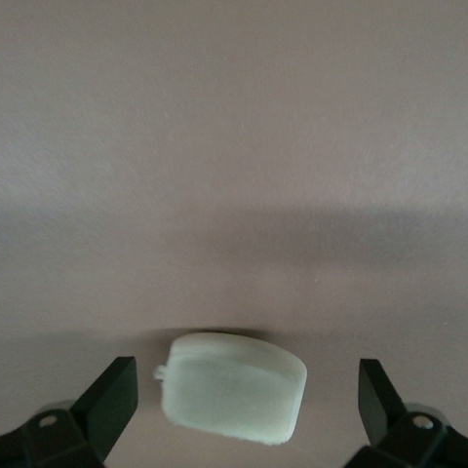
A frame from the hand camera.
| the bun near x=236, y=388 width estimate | 4.7 centimetres |
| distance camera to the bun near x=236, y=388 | 18.0 centimetres |
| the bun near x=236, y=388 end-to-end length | 7.5 centimetres |
